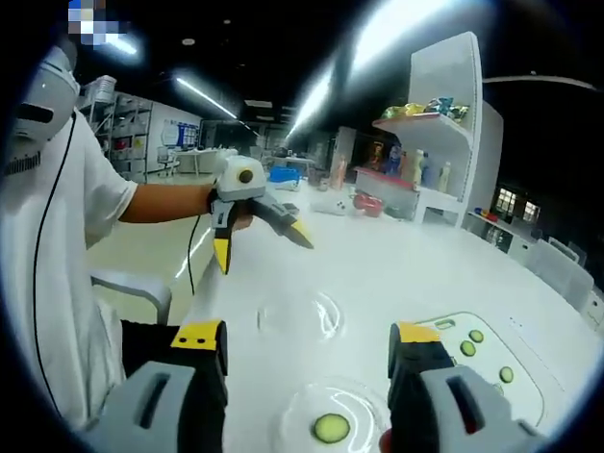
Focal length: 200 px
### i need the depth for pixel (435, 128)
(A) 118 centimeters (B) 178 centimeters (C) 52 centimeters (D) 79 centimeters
D

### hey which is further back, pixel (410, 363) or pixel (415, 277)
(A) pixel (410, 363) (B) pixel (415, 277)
B

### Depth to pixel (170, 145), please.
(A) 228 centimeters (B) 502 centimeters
B

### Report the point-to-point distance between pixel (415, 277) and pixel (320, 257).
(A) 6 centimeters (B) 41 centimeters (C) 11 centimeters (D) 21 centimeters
D

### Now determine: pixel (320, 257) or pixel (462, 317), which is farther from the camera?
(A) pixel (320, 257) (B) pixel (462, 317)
A

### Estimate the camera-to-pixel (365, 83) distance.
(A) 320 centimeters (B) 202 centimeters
A

